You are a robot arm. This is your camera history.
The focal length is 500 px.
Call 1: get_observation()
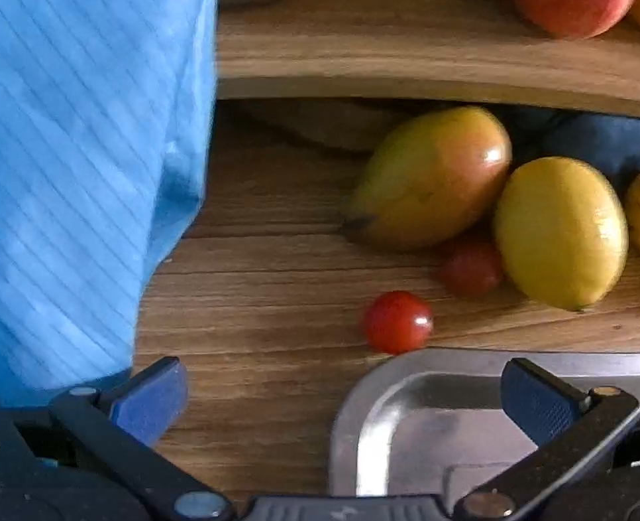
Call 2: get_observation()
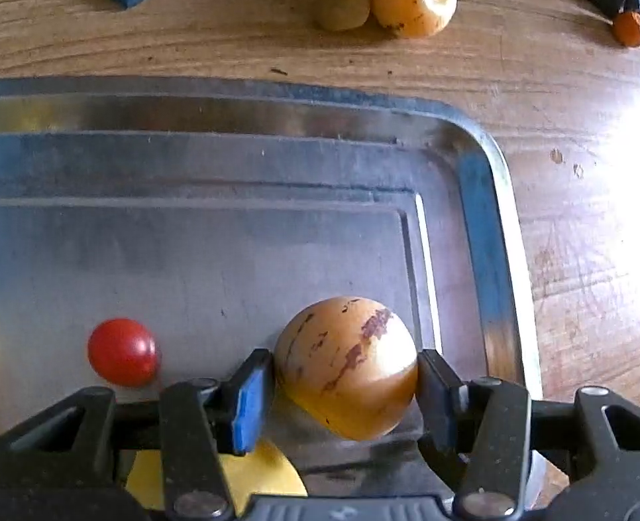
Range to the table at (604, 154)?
10.7 inches.
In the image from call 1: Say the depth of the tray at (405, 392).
7.4 inches.
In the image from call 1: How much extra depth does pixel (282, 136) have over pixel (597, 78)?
2.3 inches.
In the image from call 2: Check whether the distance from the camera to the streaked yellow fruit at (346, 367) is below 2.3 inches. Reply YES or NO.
NO.
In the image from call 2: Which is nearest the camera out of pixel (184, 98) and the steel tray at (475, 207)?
Pixel (184, 98).
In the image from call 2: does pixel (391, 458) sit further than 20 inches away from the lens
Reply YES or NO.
NO.
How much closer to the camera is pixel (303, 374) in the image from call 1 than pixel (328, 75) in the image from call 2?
1.5 inches.
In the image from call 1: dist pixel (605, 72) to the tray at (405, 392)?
6.6 inches.
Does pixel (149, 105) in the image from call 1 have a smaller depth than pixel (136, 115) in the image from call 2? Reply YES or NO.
YES.
